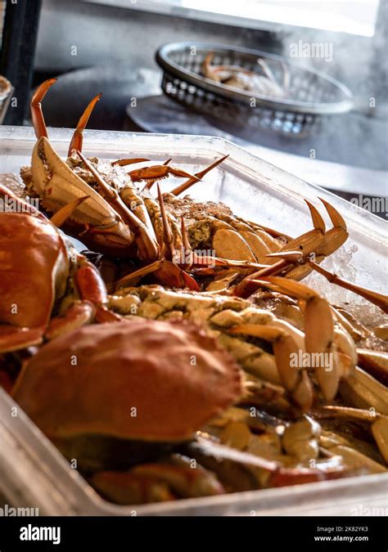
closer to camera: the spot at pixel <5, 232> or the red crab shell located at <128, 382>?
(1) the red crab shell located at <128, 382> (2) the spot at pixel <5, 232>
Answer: 1
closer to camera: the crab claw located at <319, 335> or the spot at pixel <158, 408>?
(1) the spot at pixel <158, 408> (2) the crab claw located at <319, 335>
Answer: 1
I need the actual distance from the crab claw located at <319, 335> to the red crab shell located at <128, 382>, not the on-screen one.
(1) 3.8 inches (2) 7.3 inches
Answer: 2
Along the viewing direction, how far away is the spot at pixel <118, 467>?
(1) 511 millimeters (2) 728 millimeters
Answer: 2
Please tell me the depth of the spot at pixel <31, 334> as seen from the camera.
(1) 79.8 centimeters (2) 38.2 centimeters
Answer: 1
